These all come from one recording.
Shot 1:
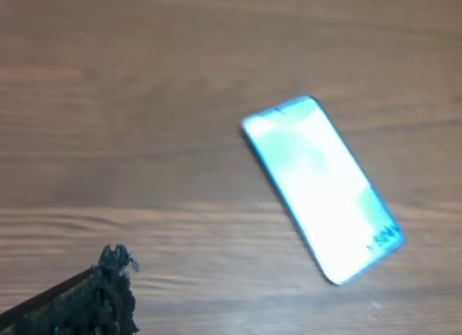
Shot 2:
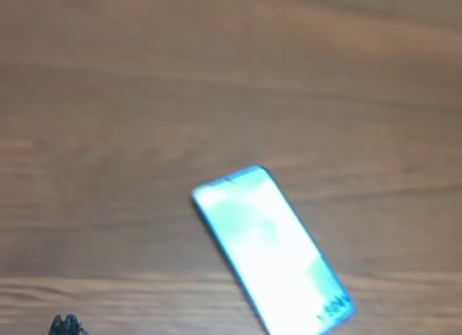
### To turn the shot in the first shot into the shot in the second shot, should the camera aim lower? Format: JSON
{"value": "no"}

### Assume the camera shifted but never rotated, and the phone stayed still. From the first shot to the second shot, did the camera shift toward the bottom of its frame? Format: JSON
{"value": "no"}

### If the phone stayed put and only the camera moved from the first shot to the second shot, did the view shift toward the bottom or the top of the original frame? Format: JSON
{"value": "the top"}

